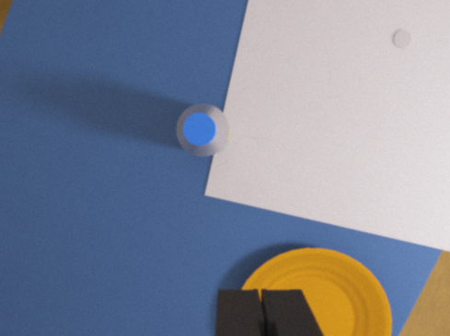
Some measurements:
how far sideways is the bottle near <204, 131> from the tool tip
[millimetres] Just the number. Positive means right.
=> -32
how far sideways is the plate near <335, 302> from the tool tip
[millimetres] Just the number. Count right as positive.
=> 122
What depth would a depth sensor at the camera report for the plate near <335, 302>? [millimetres] Just the number.
=> 501
How far must the end effector move forward until its tips are level with the bottle near <204, 131>? [millimetres] Just the number.
=> 256
